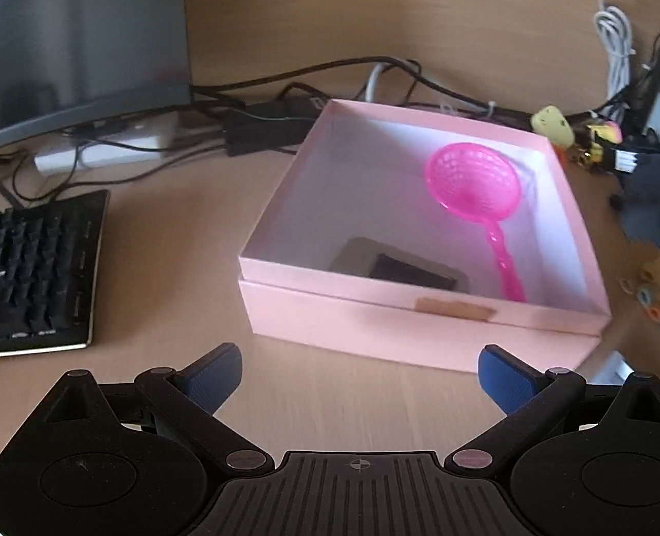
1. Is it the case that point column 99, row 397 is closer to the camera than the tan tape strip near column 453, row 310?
Yes.
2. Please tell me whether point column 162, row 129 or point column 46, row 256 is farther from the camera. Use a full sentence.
Out of point column 162, row 129 and point column 46, row 256, the one further from the camera is point column 162, row 129.
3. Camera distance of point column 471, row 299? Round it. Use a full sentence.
The distance from the camera to point column 471, row 299 is 18 cm.
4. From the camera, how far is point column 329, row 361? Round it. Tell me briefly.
The depth of point column 329, row 361 is 22 cm.
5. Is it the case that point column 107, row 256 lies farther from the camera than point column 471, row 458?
Yes.
